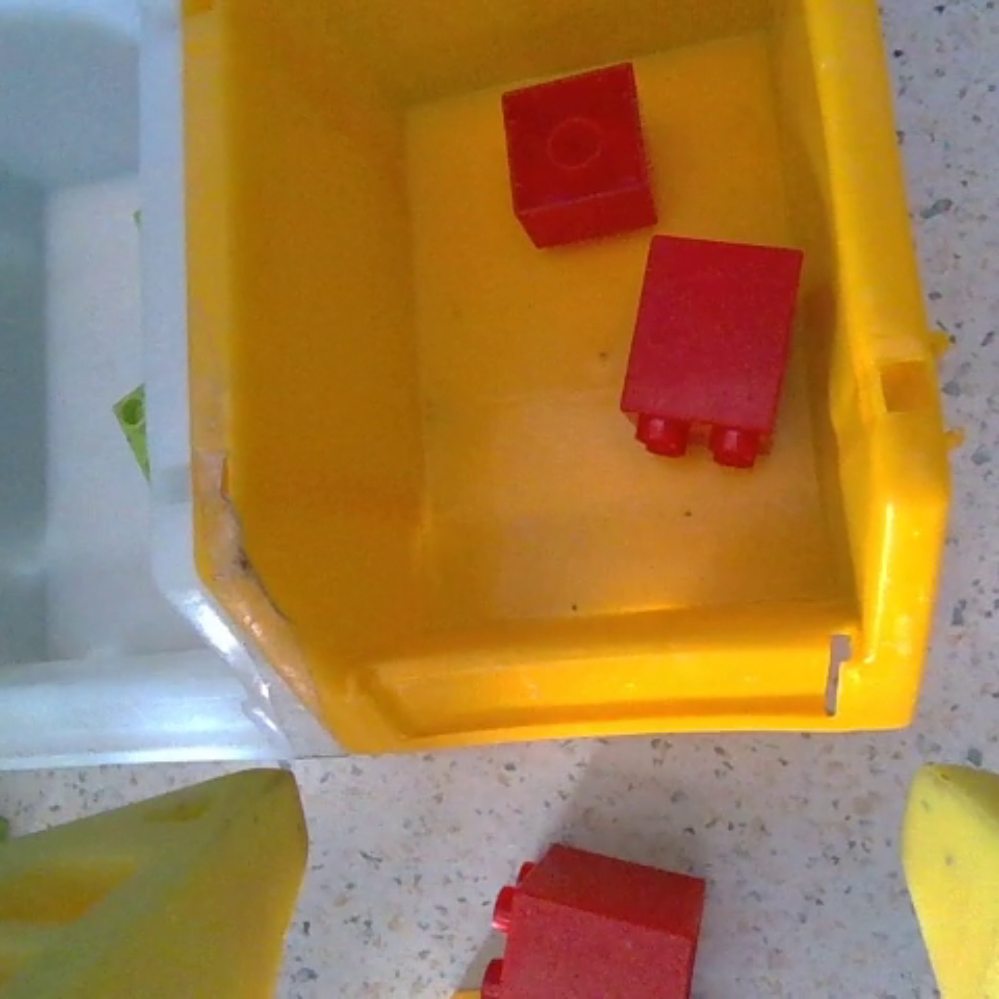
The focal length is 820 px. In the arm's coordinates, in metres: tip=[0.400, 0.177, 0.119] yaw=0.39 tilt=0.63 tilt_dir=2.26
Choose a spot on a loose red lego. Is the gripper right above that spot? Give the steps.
Loose red lego: pixel (598, 927)
Going straight down, the gripper lands at: (673, 732)
Gap right in the picture ≈ -0.017 m
Gap up in the picture ≈ -0.039 m
Picture right, in the arm's axes = (cos(yaw), sin(yaw)) = (cos(0.39), sin(0.39)) = (0.925, 0.380)
Picture up, in the arm's axes = (-sin(yaw), cos(yaw)) = (-0.380, 0.925)
Move = gap right × picture right + gap up × picture up = -0.017 × (0.925, 0.380) + (-0.039) × (-0.380, 0.925) = (-0.001, -0.043) m
Goal = tip + move = (0.400, 0.177) + (-0.001, -0.043) = (0.399, 0.134) m
Length of the move = √((-0.001)² + (-0.043)²) = 0.043 m
Lined up (within 0.02 m)? 0.043 ≥ 0.02, so no
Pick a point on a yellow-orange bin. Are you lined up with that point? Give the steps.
Yellow-orange bin: pixel (868, 417)
Going straight down, the gripper lands at: (673, 732)
Gap right in the picture ≈ 0.035 m
Gap up in the picture ≈ 0.051 m
Picture right, in the arm's axes = (cos(yaw), sin(yaw)) = (cos(0.39), sin(0.39)) = (0.925, 0.380)
Picture up, in the arm's axes = (-sin(yaw), cos(yaw)) = (-0.380, 0.925)
Move = gap right × picture right + gap up × picture up = 0.035 × (0.925, 0.380) + 0.051 × (-0.380, 0.925) = (0.013, 0.060) m
Goal = tip + move = (0.400, 0.177) + (0.013, 0.060) = (0.413, 0.237) m
Length of the move = √(0.013² + 0.060²) = 0.061 m
Lined up (within 0.02 m)? 0.061 ≥ 0.02, so no
